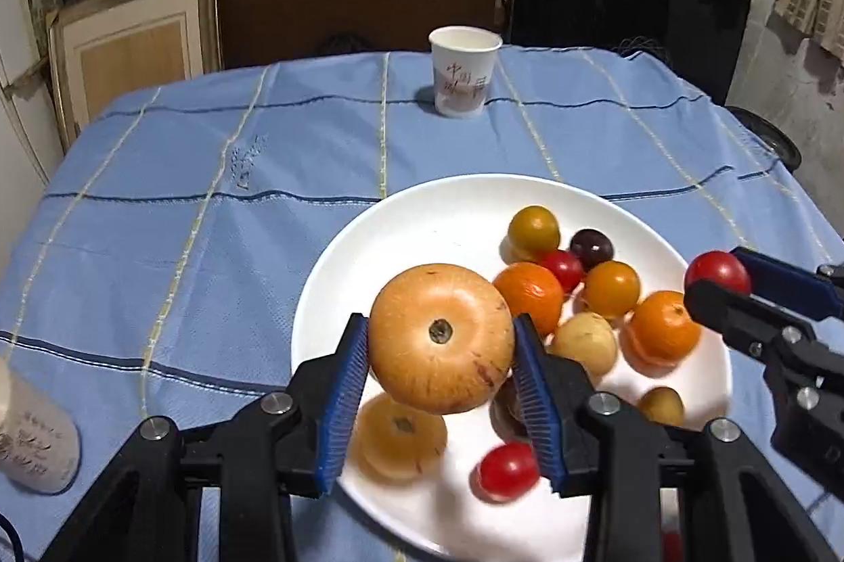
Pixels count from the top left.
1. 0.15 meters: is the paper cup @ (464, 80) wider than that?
No
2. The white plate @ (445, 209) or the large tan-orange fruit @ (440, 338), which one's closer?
large tan-orange fruit
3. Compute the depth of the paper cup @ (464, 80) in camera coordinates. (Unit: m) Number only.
0.395
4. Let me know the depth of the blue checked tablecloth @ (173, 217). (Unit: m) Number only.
0.300
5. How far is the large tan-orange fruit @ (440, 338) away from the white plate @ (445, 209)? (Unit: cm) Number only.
19.4
